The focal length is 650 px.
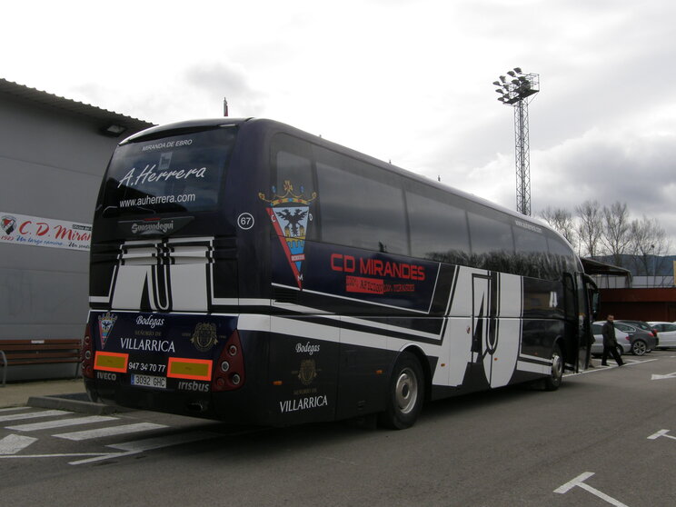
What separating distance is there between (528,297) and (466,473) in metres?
6.89

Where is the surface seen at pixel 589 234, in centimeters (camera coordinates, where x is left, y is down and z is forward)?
(-2653, -197, 6894)

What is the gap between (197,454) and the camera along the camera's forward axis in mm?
7043

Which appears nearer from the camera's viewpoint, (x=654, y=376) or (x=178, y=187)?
(x=178, y=187)

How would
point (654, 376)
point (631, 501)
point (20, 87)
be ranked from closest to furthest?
1. point (631, 501)
2. point (20, 87)
3. point (654, 376)

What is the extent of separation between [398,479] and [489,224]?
6262mm

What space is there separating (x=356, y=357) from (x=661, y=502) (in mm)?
3449

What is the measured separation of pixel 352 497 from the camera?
5.43 m

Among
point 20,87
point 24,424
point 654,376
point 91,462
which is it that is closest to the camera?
point 91,462

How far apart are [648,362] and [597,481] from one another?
65.7 ft

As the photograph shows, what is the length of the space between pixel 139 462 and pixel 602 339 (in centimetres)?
2117

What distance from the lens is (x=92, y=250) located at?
7.64 metres

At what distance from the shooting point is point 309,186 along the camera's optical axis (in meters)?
7.25

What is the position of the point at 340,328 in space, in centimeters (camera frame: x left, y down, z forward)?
(-3, 85, 744)

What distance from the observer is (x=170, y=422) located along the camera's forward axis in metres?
9.15

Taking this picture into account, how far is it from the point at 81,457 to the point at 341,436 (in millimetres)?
3053

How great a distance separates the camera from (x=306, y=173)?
7.25m

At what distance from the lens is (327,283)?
7277 mm

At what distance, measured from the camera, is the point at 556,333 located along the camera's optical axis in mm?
13914

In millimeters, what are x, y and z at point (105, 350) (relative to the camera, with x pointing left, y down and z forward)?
(2595, 1082, 7297)

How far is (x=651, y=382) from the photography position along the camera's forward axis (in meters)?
16.1

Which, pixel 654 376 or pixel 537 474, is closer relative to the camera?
pixel 537 474

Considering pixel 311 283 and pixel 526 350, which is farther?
pixel 526 350
